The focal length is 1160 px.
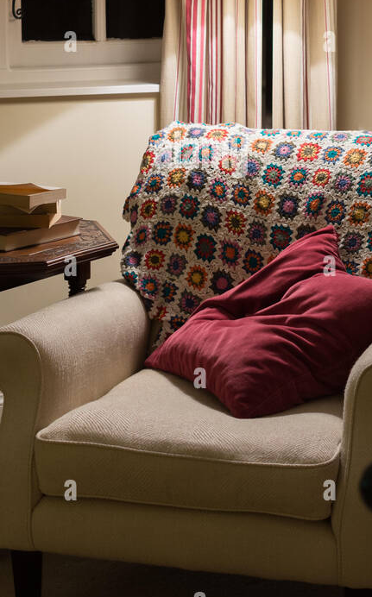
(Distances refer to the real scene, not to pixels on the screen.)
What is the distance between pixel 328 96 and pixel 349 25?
0.75 ft

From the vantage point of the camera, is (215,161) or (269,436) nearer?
(269,436)

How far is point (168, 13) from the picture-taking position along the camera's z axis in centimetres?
337

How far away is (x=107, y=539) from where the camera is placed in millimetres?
2291

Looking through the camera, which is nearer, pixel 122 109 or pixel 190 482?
pixel 190 482

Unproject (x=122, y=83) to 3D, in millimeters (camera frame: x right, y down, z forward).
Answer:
(-195, -656, 3497)

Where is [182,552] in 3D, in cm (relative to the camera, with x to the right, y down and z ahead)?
(-1, 48, 225)

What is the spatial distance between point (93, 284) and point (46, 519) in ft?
4.29

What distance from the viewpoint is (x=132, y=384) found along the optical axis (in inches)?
100

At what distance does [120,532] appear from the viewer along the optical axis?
7.47 feet

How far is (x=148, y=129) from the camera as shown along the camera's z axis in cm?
348

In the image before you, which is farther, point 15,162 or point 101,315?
point 15,162

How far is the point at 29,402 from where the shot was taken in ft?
7.64

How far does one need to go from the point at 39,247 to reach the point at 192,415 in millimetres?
621

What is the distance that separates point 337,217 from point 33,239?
703 millimetres

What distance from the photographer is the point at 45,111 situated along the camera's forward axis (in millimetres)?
3394

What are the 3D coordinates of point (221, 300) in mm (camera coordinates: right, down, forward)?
(81, 4, 2647)

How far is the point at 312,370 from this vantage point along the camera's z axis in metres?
2.40

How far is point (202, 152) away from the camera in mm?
2815

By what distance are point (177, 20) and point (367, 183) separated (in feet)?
3.49

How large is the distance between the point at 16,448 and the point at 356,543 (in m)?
0.68

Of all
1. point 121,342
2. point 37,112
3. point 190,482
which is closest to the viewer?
point 190,482

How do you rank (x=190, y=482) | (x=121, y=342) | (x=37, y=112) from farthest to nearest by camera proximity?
(x=37, y=112) > (x=121, y=342) > (x=190, y=482)
